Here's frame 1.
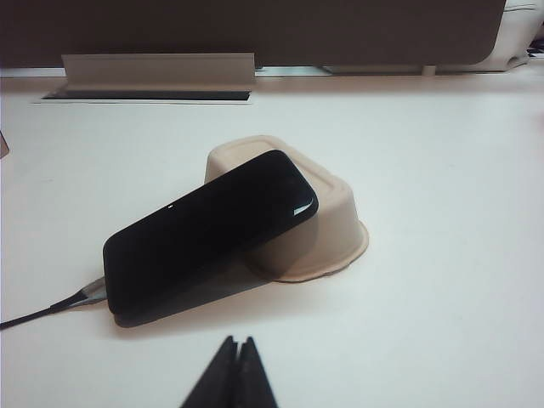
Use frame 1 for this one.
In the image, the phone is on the left.
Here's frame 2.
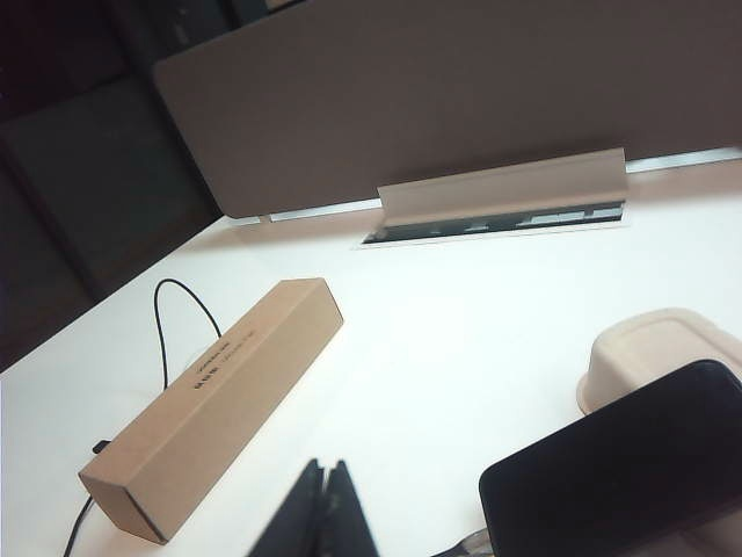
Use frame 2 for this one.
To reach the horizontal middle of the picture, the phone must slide left.
